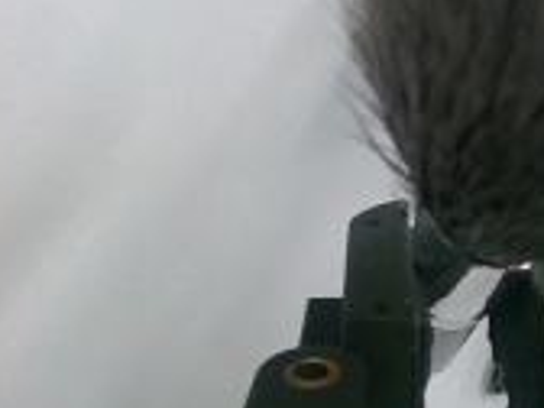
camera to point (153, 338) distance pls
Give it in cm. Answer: 22.5 centimeters
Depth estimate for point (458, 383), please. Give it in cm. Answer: 21.8 centimeters
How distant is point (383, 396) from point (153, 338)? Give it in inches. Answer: 6.2 inches
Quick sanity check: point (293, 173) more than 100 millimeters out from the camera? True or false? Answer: true
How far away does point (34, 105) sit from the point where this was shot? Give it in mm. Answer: 267 millimeters
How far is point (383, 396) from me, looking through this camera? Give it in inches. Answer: 3.0 inches
